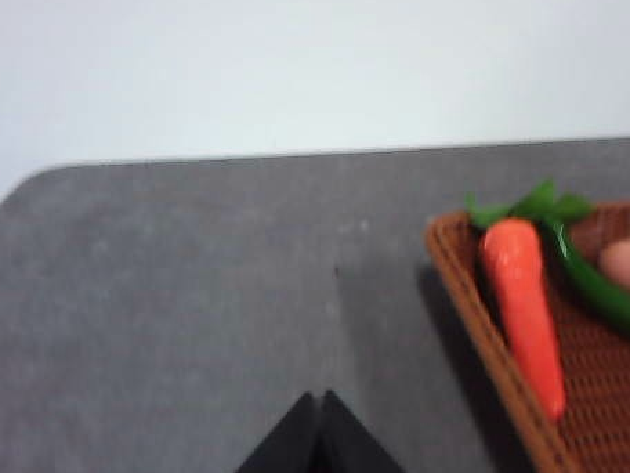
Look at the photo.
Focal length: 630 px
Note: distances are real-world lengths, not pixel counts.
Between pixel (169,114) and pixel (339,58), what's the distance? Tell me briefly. ~8.0 inches
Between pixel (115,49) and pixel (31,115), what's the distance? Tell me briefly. ~5.0 inches
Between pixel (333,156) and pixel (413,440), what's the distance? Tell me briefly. ~18.0 inches
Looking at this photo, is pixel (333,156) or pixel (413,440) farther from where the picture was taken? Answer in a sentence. Pixel (333,156) is further away.
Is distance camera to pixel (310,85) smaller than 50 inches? yep
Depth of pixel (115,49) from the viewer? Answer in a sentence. It's roughly 27.2 inches from the lens.
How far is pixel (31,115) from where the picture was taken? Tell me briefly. Estimated at 28.4 inches.
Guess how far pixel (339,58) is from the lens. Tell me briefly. Estimated at 27.7 inches.
